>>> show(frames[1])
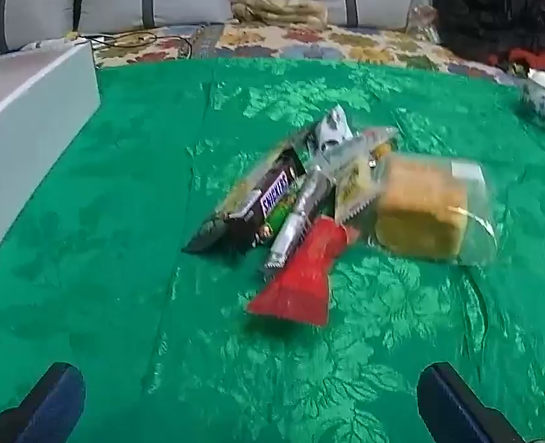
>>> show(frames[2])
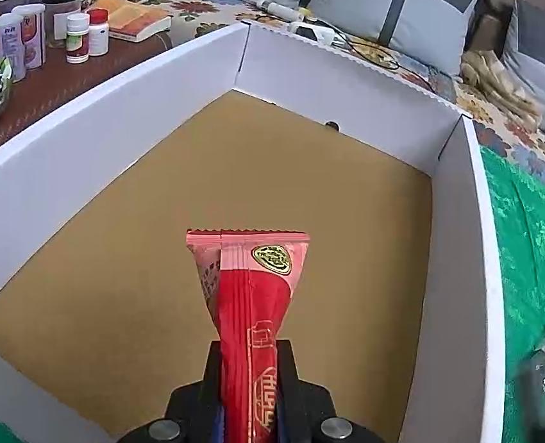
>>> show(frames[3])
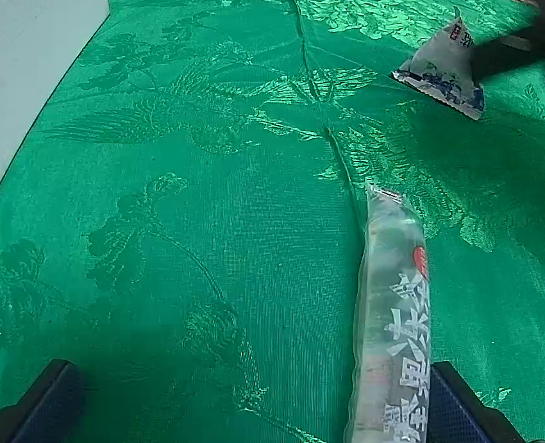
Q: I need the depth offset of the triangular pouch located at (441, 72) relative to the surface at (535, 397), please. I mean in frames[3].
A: Around 10.8 cm
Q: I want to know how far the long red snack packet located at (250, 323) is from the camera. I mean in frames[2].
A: Around 10.8 cm
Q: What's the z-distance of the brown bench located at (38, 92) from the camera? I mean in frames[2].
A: Around 54.4 cm
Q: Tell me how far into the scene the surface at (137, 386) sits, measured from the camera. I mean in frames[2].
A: Around 21.2 cm
